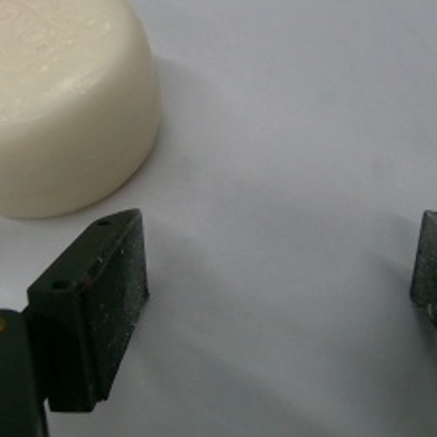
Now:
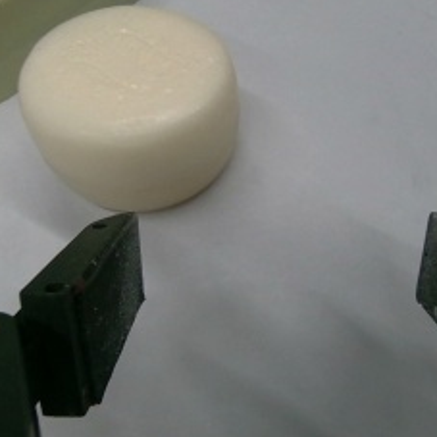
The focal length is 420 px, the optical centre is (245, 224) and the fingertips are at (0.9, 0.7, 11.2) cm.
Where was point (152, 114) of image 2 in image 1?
[29, 100]
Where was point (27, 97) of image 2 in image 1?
out of view
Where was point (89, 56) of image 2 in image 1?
out of view
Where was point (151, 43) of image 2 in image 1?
[33, 7]
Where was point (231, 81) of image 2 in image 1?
[139, 54]
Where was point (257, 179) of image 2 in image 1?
[189, 173]
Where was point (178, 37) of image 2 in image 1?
out of view
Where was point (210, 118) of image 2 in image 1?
[107, 102]
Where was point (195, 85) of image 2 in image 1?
[85, 60]
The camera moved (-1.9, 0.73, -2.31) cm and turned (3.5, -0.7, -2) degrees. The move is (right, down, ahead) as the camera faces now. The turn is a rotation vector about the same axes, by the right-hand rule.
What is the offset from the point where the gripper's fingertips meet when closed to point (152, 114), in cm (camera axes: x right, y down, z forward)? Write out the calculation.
Same point in image 1: (29, 100)
Lens distortion: small
With the camera's turn undone = (29, 100) rotated by (-3.5, 0.7, 2) degrees = (43, 121)
Shift in x = 43 - 152 = -109 px
Pixels from centre = 43 - 245 = -202 px
Depth = (focal length × move right - pixels from centre × move ahead) / shift = (420 × (-1.9) - (-202) × (-2.31)) / (-109) = (-798 - 466.62) / (-109) = -1264.62 / (-109) = 11.6 cm
Right of the camera = (x - centre x) × depth / focal length = (152 - 245) × 11.6 / 420 = -2.6 cm
Down from the camera = (y - centre y) × depth / focal length = (114 - 224) × 11.6 / 420 = -3.0 cm
From the fingertips = (right, down, depth) - fingertips = (-2.6, -3.0, 11.6) - (0.9, 0.7, 11.2) = (-3.5, -3.7, 0.4) cm
Is that point where the fingertips would close? no
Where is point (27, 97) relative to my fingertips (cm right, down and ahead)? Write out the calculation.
Same point in image 1: out of view, so can't triangulate
Depth by eye ≈ 11.8 cm
Right of the camera = (x - centre x) × depth / focal length = (27 - 245) × 11.8 / 420 = -6.1 cm
Down from the camera = (y - centre y) × depth / focal length = (97 - 224) × 11.8 / 420 = -3.6 cm
From the fingertips = (right, down, depth) - fingertips = (-6.1, -3.6, 11.8) - (0.9, 0.7, 11.2) = (-7.0, -4.3, 0.6) cm
Is that point where the fingertips would close? no
